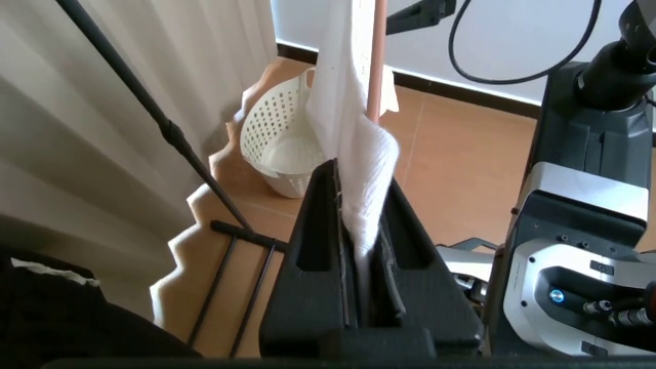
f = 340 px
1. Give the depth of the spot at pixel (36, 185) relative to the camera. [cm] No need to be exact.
69
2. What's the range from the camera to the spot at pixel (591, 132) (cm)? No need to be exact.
50
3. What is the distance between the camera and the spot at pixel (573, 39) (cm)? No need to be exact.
119
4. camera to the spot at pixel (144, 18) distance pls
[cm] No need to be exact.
82
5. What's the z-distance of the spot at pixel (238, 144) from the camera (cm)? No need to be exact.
156
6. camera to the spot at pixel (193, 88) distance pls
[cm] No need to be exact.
112
